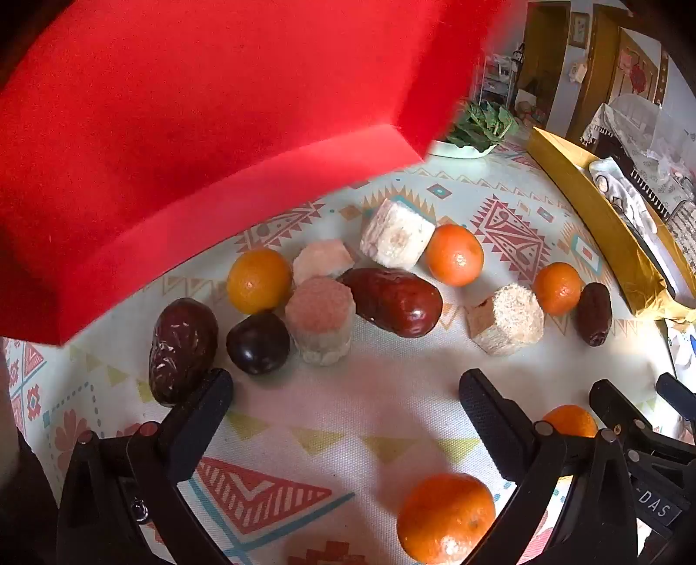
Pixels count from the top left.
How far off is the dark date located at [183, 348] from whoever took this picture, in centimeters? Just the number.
9.5

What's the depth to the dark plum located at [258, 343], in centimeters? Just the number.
10.1

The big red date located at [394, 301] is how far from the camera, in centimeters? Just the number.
10.9

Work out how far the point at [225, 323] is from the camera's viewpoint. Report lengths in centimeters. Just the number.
12.9

